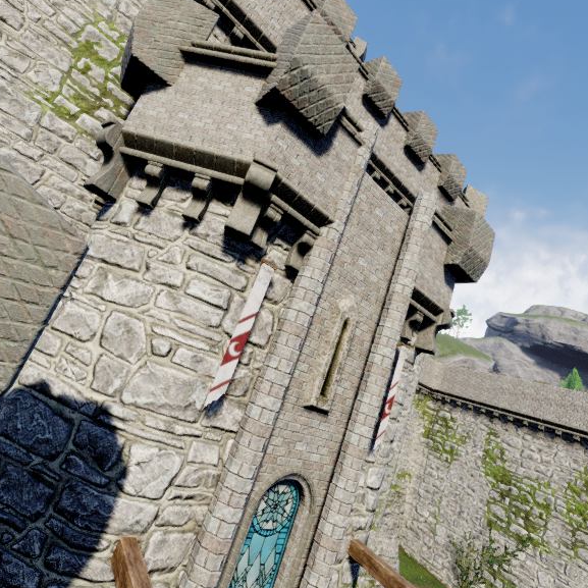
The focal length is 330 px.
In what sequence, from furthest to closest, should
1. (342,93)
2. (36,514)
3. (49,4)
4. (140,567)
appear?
(49,4), (342,93), (36,514), (140,567)

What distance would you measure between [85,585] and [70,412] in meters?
2.53

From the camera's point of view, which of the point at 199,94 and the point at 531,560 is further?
the point at 531,560

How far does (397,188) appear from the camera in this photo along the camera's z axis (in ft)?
46.7

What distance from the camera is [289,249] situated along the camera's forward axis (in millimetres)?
7044

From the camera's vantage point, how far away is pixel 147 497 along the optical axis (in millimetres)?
5473

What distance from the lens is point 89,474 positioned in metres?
5.29

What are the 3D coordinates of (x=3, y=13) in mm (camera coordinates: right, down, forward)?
(-6073, -5879, 6679)

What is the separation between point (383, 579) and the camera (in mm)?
7518

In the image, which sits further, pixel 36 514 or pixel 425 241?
pixel 425 241

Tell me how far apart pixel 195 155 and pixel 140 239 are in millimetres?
1973

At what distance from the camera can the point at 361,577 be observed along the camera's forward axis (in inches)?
506

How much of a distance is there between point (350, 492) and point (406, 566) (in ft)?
77.1

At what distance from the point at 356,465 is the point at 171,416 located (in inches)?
175

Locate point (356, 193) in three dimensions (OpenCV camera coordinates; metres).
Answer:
(1.43, -2.31, 7.38)

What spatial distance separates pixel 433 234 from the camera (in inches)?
373

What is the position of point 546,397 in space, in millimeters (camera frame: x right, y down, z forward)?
(18691, 7625, 24285)

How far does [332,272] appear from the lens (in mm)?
7739

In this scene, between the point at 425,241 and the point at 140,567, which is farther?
the point at 425,241

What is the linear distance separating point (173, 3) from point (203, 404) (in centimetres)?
819

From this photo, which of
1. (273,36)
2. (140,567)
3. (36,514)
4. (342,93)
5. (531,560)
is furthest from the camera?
(531,560)

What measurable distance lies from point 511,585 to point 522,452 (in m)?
8.31

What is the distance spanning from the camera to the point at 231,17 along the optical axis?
9.35 metres
